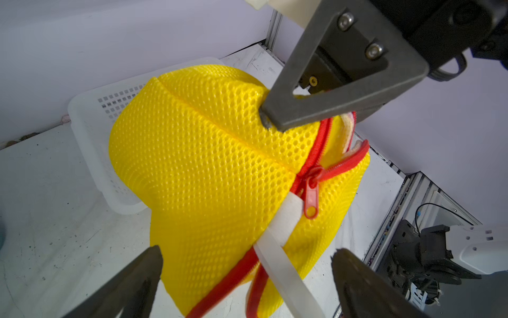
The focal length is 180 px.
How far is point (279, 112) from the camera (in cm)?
8.6
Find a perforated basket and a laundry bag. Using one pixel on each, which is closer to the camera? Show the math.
Perforated basket: at (90, 110), depth ≈ 36.9 cm
Laundry bag: at (205, 165), depth ≈ 10.0 cm
Comparison: 10.0 < 36.9
Closer to the camera: laundry bag
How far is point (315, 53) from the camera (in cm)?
11.6
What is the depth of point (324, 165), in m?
0.098
